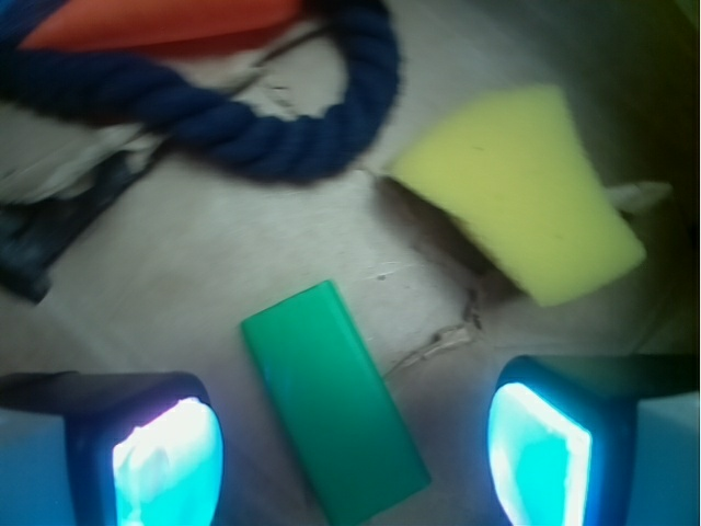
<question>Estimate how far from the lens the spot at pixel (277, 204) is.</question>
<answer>4.5 in</answer>
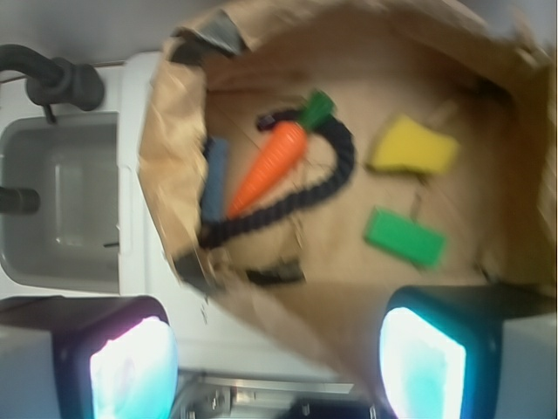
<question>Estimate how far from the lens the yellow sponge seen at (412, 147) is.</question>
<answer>8.4 in</answer>
